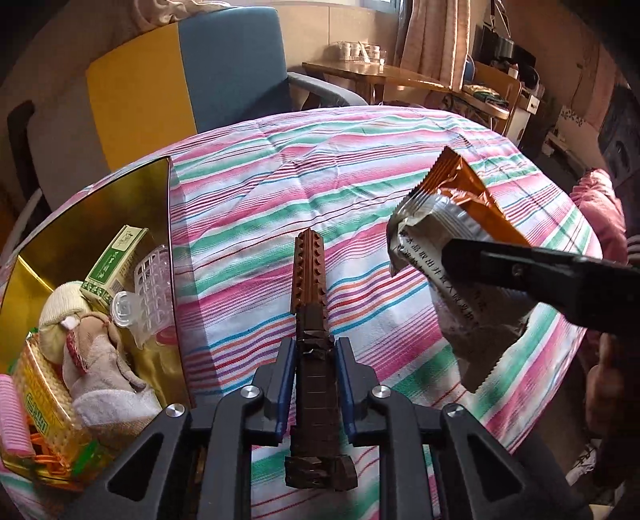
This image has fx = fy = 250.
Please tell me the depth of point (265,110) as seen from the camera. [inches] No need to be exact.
30 in

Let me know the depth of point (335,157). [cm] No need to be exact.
28 cm

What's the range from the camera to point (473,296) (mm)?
96 mm

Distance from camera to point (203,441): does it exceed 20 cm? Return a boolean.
False

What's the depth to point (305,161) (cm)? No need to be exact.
27 cm

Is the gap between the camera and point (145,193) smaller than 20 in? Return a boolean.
True

